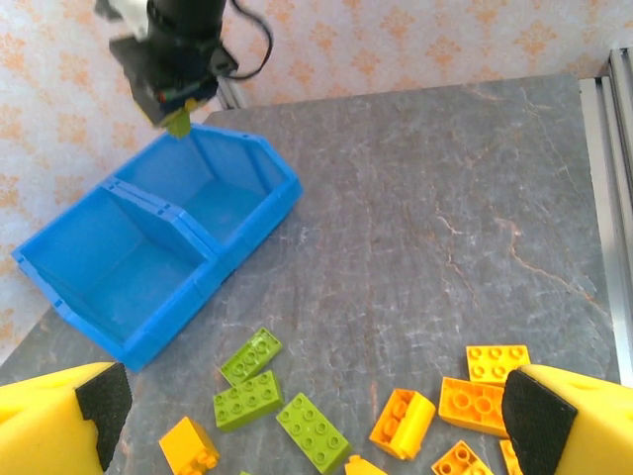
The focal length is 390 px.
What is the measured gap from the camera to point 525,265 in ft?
1.294

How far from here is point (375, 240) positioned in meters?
0.478

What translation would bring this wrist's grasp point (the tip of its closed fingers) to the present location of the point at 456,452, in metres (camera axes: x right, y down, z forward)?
(0.106, 0.124, 0.193)

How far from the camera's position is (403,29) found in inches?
26.36

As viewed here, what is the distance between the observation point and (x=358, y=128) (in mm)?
658

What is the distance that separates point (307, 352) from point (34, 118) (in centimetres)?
52.2

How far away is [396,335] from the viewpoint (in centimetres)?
38.6

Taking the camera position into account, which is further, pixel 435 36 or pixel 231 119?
pixel 231 119

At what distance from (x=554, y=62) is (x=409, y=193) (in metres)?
0.364

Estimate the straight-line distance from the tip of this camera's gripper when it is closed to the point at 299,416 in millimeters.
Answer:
277

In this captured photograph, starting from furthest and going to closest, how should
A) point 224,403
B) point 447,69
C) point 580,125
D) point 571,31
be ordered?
point 447,69 > point 571,31 > point 580,125 > point 224,403

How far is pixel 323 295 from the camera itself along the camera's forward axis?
446 mm

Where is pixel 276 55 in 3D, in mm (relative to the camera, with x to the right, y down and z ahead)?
(-73, -377, 800)

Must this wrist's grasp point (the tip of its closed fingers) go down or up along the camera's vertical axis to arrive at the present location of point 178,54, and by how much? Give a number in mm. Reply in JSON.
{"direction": "up", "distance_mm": 193}

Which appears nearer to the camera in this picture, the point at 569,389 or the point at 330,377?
the point at 569,389

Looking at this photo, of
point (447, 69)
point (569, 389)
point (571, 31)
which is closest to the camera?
point (569, 389)

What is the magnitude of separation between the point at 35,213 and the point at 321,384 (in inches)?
19.50

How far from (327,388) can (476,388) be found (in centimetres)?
13.3

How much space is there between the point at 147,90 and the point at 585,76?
0.665 metres

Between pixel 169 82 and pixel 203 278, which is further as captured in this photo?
pixel 203 278

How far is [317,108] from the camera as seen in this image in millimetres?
747

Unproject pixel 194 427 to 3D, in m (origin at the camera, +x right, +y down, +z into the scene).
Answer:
(-0.107, 0.173, 0.353)

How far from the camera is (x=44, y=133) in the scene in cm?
57.6

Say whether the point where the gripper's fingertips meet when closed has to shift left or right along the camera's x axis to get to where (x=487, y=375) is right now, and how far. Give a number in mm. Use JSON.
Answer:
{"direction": "right", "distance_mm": 143}

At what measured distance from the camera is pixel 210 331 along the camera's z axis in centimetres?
46.1

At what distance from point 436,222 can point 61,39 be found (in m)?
0.616

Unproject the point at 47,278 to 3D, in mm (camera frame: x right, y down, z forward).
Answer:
(-319, 49, 465)
